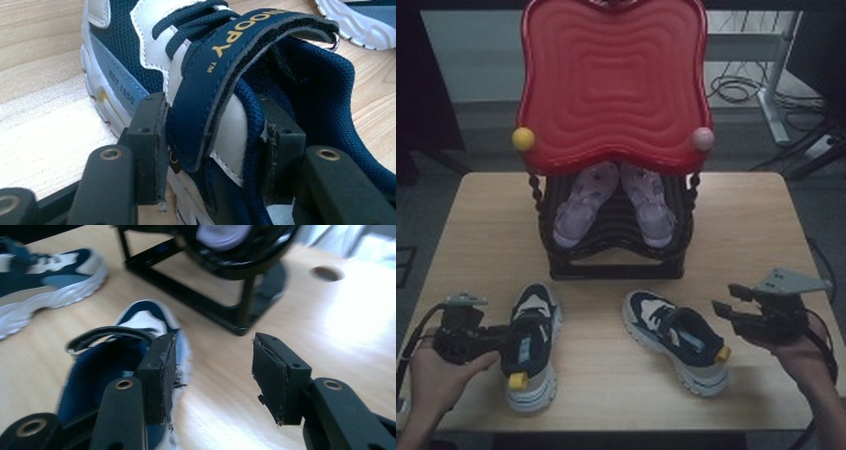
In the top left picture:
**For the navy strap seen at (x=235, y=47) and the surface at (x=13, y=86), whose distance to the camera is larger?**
Seen from the camera, of the navy strap seen at (x=235, y=47) and the surface at (x=13, y=86) the further one is the surface at (x=13, y=86).

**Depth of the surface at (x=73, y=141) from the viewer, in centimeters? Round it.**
The surface at (x=73, y=141) has a depth from the camera of 14 centimeters.

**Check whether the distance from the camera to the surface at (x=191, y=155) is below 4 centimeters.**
no

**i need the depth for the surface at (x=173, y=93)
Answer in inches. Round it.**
The estimated depth of the surface at (x=173, y=93) from the camera is 4 inches.

